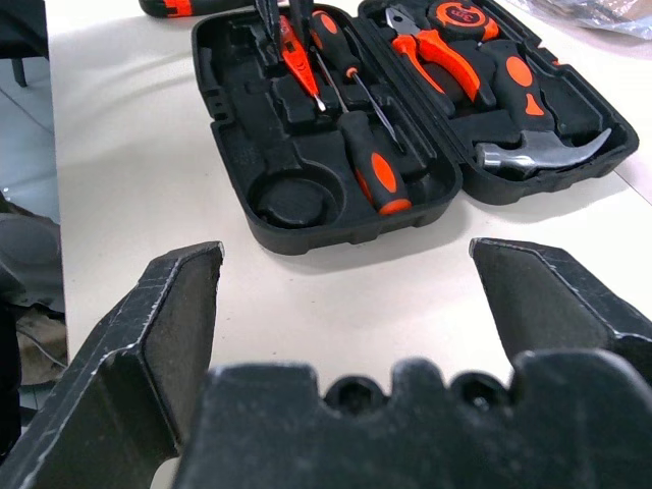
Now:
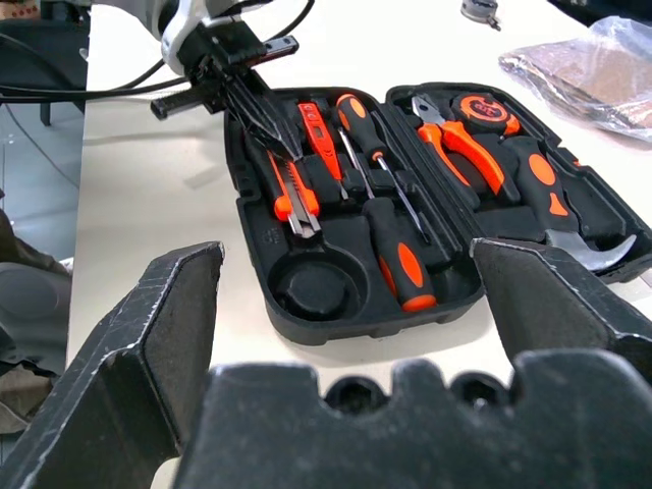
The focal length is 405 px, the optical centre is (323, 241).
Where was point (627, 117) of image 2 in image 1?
[610, 11]
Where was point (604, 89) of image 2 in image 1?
out of view
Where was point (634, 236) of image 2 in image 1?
[609, 130]
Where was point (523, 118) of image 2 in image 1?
[502, 21]
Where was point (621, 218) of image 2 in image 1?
[599, 113]
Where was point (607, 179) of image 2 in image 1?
[589, 79]
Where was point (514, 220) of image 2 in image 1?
[490, 124]
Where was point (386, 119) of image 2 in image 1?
[359, 34]
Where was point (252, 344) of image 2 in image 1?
[238, 259]
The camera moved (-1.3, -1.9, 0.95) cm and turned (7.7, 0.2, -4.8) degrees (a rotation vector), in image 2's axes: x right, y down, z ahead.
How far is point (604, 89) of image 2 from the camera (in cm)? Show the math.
Same point in image 1: out of view, so can't triangulate
Depth ≈ 42.7 cm
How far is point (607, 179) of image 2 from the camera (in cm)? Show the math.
Same point in image 1: (589, 79)
Lens distortion: small
With the camera's turn undone = (589, 79) rotated by (-7.7, -0.2, 4.8) degrees = (586, 161)
Parallax in x = 586 - 607 = -21 px
Pixels from centre = 586 - 323 = 263 px
Depth = (focal length · move right - pixels from centre · move ahead) / parallax = (405 · (-1.3) - 263 · 0.95) / (-21) = (-526.5 - 249.85) / (-21) = -776.35 / (-21) = 37.0 cm
